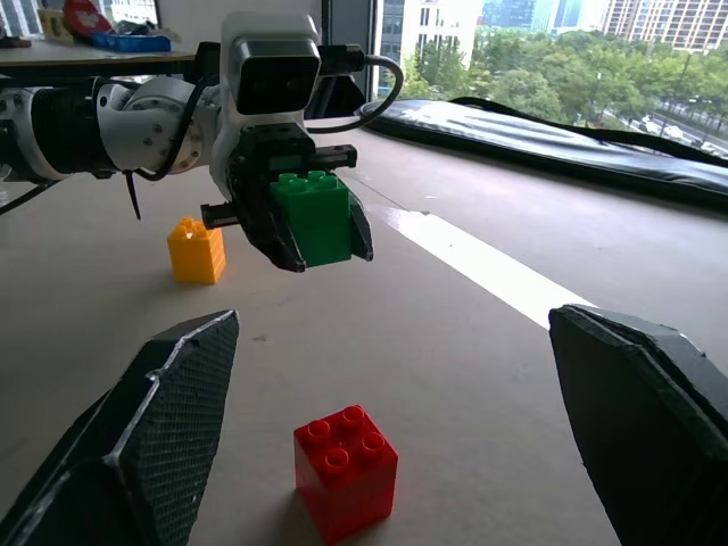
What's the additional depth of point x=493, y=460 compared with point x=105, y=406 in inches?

5.7in.

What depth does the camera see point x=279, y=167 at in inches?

9.9in.

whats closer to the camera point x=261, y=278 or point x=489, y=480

Point x=489, y=480.

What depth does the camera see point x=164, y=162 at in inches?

12.4in.

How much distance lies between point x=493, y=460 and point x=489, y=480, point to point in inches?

0.5in.

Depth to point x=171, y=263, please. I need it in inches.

13.9in.

